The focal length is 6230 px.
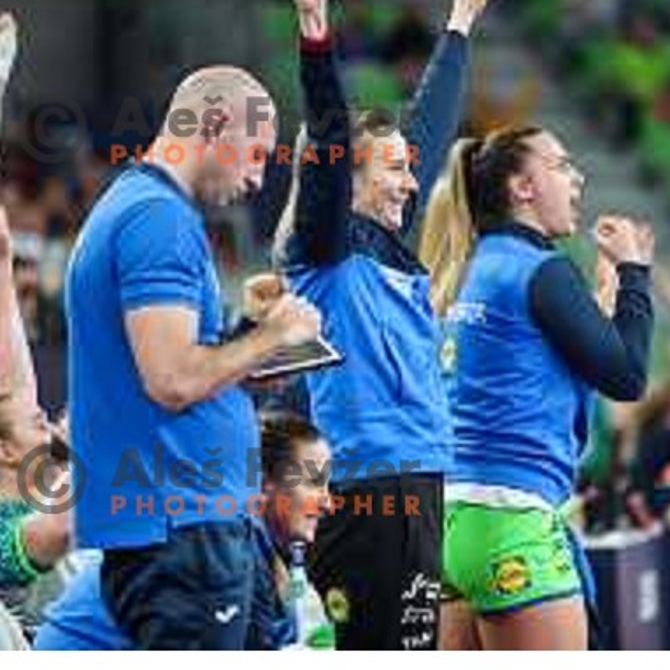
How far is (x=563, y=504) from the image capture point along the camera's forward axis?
14.0 metres

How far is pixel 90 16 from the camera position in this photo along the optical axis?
1481 centimetres

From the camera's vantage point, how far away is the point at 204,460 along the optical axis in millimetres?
12405

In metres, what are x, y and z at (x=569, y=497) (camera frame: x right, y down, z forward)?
(0.53, 0.37, 14.11)

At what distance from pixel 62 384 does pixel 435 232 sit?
37.6 inches

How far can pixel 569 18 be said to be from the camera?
1602 cm

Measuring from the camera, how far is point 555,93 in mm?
15636

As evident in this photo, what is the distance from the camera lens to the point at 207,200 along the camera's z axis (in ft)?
42.1

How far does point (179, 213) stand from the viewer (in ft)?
40.8

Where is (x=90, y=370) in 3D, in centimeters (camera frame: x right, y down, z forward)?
(-50, 7, 1265)

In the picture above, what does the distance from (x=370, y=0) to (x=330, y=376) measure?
6.70ft

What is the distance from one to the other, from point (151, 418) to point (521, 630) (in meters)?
1.53

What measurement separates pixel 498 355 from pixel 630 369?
0.37 meters

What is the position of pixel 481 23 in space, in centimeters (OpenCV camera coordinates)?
(36, -77, 1540)

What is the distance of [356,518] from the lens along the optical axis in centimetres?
1355

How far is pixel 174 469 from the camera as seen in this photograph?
40.6 feet

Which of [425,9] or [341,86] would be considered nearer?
[341,86]

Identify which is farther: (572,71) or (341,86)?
(572,71)

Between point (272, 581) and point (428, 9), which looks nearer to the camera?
point (272, 581)

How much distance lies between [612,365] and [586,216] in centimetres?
106

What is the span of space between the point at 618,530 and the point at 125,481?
3.61 metres
